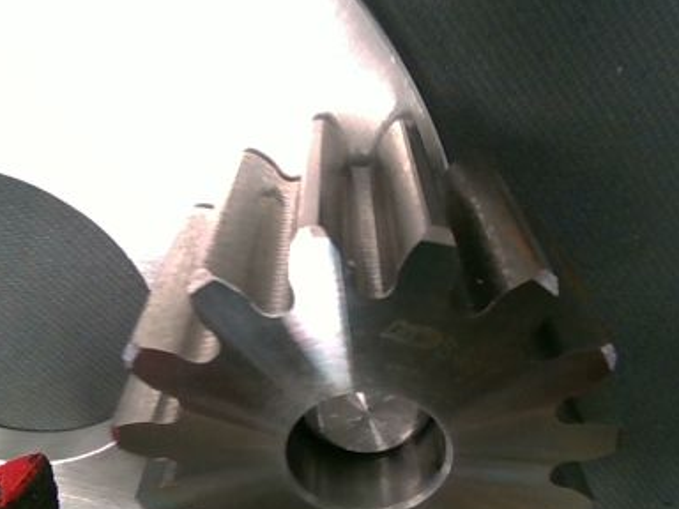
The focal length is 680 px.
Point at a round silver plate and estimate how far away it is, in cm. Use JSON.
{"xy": [92, 43], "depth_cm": 7.7}
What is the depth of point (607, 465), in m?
0.12
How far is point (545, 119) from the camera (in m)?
0.09
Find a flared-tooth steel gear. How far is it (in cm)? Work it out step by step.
Position in the image: (347, 391)
Opposite edges: (159, 278), (575, 462)
Size in pixels = sqrt((575 - 159)**2 + (462 - 278)**2) = 455 px
True size ~ 4.7 cm
Distance = focal length * true size / size in pixels = 680 * 4.7 / 455 = 7.0 cm
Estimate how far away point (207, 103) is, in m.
0.08
